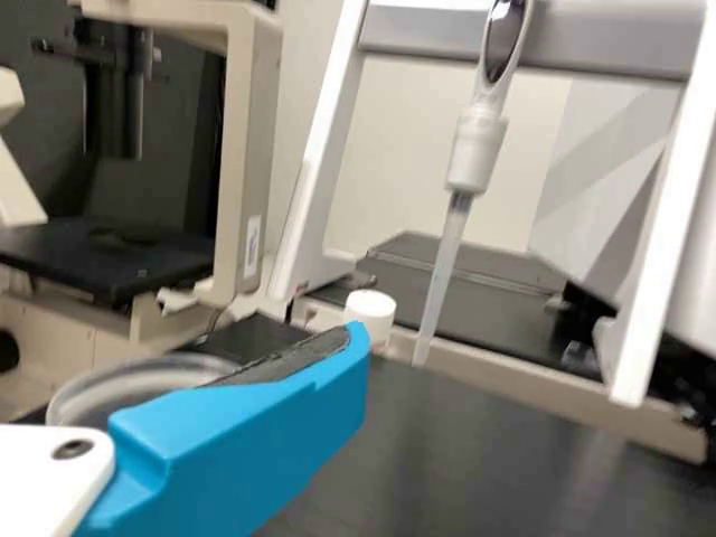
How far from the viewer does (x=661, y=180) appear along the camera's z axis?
35.3 cm

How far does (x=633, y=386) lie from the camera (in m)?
0.35

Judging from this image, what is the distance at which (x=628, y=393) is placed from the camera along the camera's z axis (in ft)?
1.15

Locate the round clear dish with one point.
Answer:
(140, 375)
